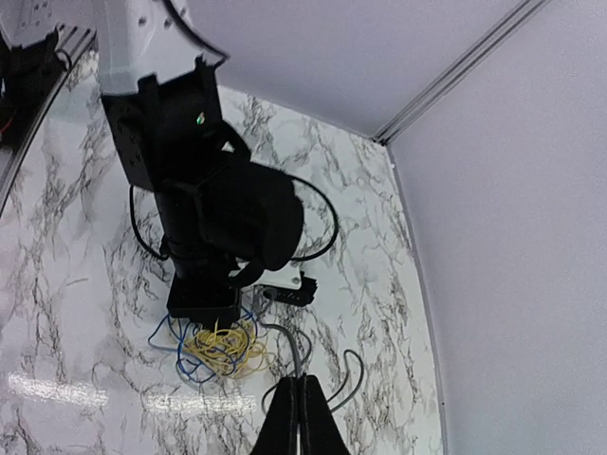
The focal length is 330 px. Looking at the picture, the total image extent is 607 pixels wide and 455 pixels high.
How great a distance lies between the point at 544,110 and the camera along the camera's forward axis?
0.444 m

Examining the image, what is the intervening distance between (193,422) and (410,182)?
25.71 inches

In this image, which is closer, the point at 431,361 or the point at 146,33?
the point at 146,33

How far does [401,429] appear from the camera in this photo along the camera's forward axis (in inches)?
17.28

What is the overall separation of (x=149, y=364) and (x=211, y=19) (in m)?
0.578

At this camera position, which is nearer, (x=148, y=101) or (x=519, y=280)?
(x=148, y=101)

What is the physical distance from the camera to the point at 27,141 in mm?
341

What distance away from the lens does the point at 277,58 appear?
611mm

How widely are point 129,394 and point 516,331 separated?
22.29 inches

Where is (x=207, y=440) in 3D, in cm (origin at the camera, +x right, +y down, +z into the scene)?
(-10.1, 24.6, 30.9)

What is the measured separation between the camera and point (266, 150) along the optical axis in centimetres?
56.3

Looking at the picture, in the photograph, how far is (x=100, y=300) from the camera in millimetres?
321

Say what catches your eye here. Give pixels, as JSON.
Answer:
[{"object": "thin dark cable", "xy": [298, 365]}]

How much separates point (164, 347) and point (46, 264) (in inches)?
6.71

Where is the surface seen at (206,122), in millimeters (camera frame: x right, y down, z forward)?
(-65, -74, 225)

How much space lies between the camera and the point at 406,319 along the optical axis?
1.809 feet

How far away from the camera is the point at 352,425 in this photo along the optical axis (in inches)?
15.97

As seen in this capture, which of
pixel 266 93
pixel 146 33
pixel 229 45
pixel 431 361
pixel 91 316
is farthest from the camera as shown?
pixel 266 93
